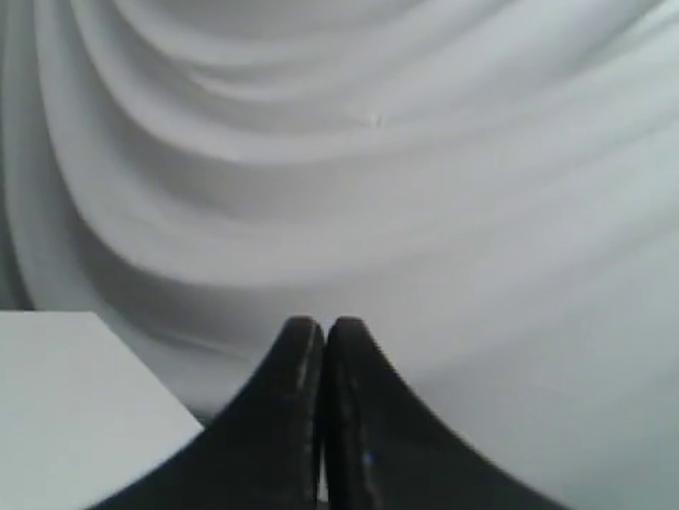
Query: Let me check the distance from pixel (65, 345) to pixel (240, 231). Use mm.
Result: My estimate is 308 millimeters.
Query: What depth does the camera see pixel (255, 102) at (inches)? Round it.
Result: Approximately 43 inches.
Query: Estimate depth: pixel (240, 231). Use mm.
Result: 1104 millimeters or so.
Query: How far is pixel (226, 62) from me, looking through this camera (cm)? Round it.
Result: Its depth is about 113 centimeters.
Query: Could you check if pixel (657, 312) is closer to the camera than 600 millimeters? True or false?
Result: False.
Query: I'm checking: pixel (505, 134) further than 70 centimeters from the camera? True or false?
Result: True.
